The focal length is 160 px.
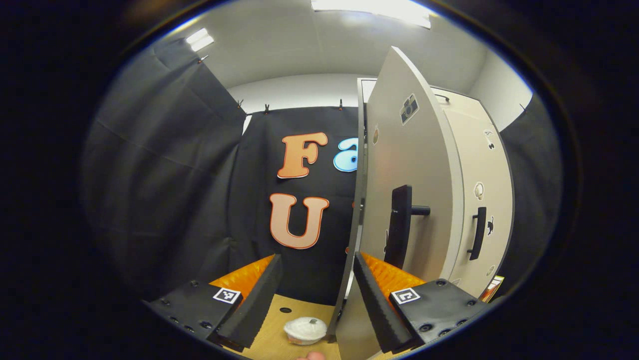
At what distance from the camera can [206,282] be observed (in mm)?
515

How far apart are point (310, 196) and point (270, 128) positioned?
0.630 metres

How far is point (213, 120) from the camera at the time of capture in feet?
2.227

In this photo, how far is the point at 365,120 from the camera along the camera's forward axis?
1.405 ft

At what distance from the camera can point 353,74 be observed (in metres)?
1.527

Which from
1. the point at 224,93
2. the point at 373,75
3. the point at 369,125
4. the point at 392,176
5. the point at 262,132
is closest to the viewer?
the point at 392,176

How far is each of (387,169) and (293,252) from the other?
0.754 m

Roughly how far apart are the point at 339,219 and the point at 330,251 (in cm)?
19.9

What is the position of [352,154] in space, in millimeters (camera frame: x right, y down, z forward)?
(191, -184, 868)

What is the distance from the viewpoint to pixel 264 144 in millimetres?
1001

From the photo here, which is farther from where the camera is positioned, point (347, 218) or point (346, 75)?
point (346, 75)

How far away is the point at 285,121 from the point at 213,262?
1113mm

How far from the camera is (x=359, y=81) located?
19.02 inches

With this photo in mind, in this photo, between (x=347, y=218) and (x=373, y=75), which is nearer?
(x=347, y=218)

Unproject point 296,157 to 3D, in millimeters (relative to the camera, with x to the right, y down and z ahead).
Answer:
(-134, -172, 937)

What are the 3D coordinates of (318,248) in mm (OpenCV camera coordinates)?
(-2, 395, 783)

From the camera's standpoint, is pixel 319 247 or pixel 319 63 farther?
pixel 319 63

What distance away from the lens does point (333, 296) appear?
703mm

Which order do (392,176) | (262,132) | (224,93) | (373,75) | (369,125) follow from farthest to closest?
(373,75), (262,132), (224,93), (369,125), (392,176)

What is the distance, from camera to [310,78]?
1602mm

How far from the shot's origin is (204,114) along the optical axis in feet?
1.955

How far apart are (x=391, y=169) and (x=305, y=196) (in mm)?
652

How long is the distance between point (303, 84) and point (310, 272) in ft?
6.944
